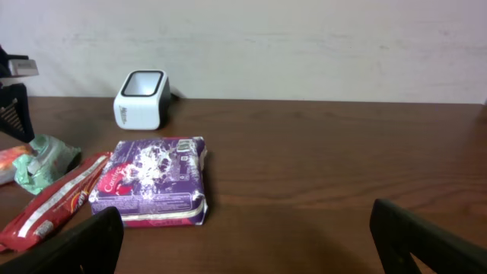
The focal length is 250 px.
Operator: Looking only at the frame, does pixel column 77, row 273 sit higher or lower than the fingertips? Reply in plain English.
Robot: Pixel column 77, row 273 is lower in the frame.
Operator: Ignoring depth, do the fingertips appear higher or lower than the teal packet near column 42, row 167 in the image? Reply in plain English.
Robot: The fingertips are lower in the image.
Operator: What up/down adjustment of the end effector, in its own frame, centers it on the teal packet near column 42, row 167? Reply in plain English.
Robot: For the arm to point straight at the teal packet near column 42, row 167, its up/down shift in the gripper's own frame is 101 mm down.
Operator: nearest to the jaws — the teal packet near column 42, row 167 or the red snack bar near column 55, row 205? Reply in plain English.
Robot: The red snack bar — that one's closer.
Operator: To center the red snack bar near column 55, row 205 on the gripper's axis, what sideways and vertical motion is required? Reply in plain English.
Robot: You'd move 221 mm to the left and 124 mm down.
